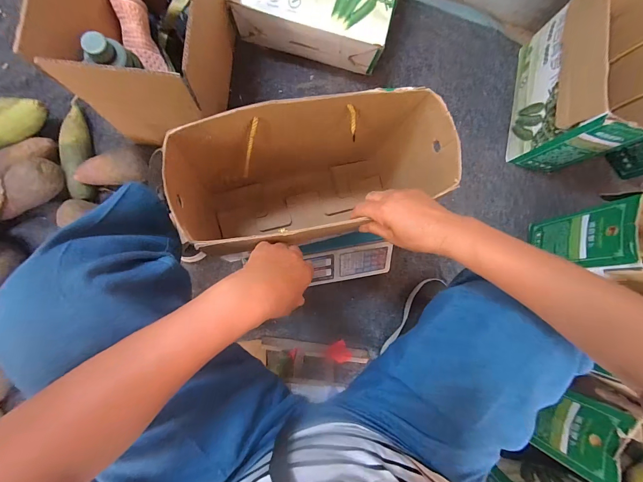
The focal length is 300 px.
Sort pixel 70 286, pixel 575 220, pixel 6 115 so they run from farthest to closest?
pixel 575 220
pixel 6 115
pixel 70 286

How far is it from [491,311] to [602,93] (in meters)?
0.564

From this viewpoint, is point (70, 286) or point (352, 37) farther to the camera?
point (352, 37)

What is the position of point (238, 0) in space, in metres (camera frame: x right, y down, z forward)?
(-0.174, -0.506, 0.636)

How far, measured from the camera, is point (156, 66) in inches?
23.97

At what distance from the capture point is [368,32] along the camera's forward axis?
66.1 cm

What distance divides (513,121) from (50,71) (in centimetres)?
101.2

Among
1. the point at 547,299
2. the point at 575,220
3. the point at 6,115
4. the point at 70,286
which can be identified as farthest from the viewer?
the point at 575,220

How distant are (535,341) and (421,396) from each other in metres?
0.148

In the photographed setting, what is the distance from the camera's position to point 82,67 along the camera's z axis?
48.0 centimetres

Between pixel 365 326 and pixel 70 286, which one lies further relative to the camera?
pixel 365 326

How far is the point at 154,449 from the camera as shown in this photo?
0.301 meters

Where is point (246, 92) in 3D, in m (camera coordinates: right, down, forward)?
(-0.186, -0.370, 0.755)

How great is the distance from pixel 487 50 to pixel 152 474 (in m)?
1.131

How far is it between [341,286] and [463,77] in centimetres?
66.0

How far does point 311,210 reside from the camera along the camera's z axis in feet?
2.095

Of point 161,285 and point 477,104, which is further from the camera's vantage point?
point 477,104

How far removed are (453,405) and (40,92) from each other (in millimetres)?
1017

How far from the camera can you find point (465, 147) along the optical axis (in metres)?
0.794

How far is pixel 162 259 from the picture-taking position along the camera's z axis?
0.331 m

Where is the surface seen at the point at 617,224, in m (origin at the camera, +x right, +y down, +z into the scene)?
(0.575, -0.033, 0.589)

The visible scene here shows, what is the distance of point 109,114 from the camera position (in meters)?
0.562

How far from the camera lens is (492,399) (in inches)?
12.57
